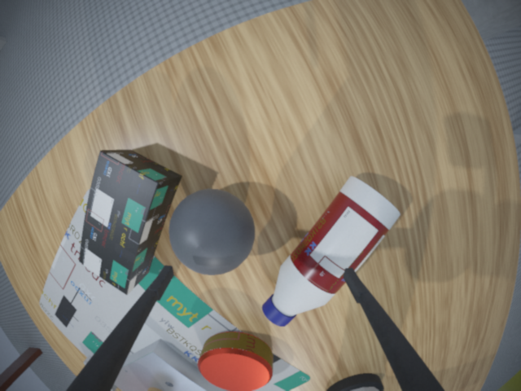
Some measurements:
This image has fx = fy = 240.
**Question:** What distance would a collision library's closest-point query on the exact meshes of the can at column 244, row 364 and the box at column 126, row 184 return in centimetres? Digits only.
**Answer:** 10.0

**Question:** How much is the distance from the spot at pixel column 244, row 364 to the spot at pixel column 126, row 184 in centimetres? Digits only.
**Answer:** 20.7

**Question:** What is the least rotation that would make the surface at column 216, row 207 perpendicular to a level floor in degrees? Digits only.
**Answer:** 38

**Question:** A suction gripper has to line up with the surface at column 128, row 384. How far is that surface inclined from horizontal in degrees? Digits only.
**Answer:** 0

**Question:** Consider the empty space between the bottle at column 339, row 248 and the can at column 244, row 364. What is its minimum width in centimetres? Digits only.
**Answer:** 5.3

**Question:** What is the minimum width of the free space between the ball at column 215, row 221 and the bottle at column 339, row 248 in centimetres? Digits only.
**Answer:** 3.0

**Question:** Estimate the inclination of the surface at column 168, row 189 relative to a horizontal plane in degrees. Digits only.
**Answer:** 90

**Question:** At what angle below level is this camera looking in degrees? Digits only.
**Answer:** 79

